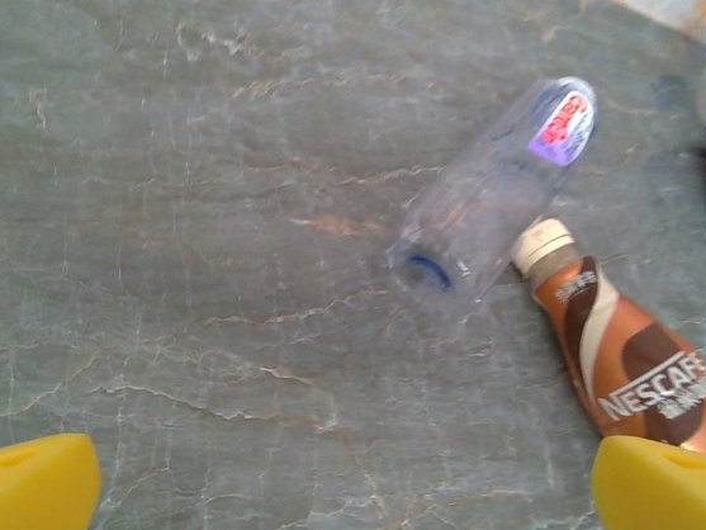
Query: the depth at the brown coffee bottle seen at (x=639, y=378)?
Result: about 228 millimeters
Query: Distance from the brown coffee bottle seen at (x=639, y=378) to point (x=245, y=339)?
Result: about 180 millimeters
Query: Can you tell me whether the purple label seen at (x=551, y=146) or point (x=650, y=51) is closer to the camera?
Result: the purple label seen at (x=551, y=146)
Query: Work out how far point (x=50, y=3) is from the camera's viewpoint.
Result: about 262 millimeters
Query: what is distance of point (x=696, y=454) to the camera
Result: about 83 millimeters
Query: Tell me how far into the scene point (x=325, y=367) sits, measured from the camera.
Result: about 232 millimeters
